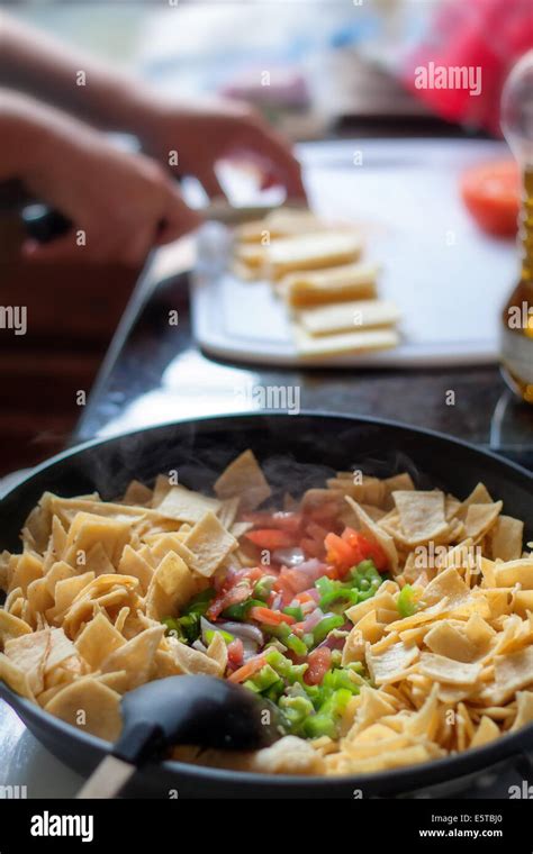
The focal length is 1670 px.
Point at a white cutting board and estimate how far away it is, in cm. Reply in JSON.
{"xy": [397, 238], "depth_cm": 134.8}
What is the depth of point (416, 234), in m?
1.355
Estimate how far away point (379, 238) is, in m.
1.351
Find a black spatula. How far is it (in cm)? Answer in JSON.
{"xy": [183, 725], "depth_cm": 79.3}
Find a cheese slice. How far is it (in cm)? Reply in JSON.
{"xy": [343, 342], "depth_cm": 117.4}
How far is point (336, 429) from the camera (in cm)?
97.1
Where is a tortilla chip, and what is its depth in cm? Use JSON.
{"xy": [375, 533], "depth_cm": 92.7}
